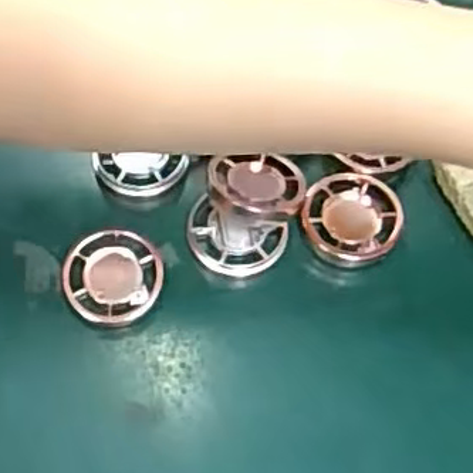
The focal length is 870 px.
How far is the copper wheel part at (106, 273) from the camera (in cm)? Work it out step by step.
Edges: (60, 279), (164, 279)
Physical span: about 4.1 cm
Span in pixels = 164 - 60 = 104 px
Depth = focal length * physical span / span in pixels = 870 * 4.1 / 104 = 34.3 cm
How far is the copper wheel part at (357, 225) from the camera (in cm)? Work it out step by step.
Edges: (299, 219), (404, 219)
Physical span: about 4.2 cm
Span in pixels = 404 - 299 = 105 px
Depth = focal length * physical span / span in pixels = 870 * 4.2 / 105 = 34.8 cm
